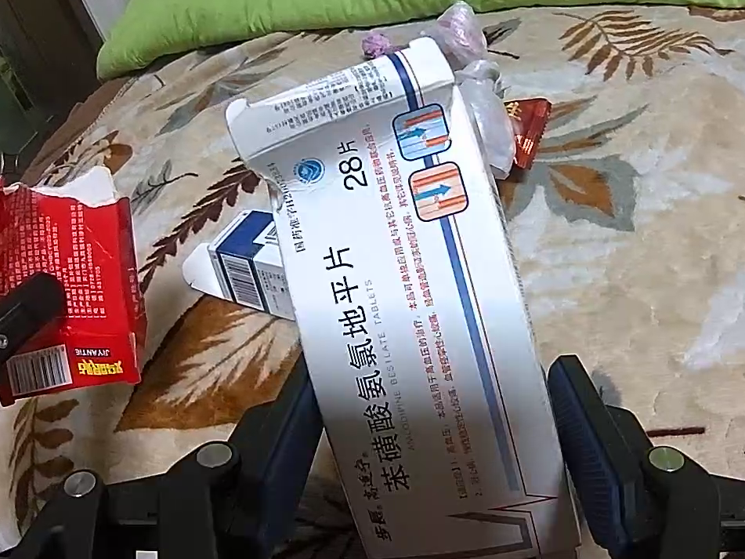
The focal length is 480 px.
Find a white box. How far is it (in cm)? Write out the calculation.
Pixel: (414, 308)
Edge pixels: (305, 361), (521, 291)
Apparent span = sqrt((521 - 305)^2 + (361 - 291)^2) = 227 px
Physical span: about 5.0 cm
Depth = focal length * physical span / apparent span = 480 * 5.0 / 227 = 10.6 cm
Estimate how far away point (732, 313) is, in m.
0.18
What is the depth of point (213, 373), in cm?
21.6
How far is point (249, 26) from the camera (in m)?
0.54
